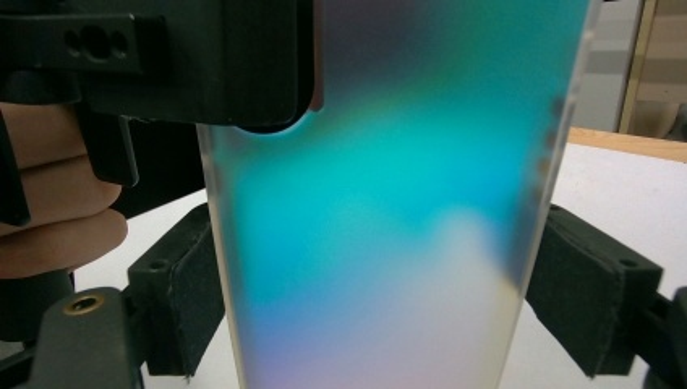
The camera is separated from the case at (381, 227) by 2.7 inches.
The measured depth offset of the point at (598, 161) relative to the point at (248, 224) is 11.5 inches.
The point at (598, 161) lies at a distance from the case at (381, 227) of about 15.3 inches.
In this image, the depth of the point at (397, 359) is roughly 3.3 inches.
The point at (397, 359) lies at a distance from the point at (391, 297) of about 0.7 inches.
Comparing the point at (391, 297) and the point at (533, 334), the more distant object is the point at (533, 334).
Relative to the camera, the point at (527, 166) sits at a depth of 2.5 inches.
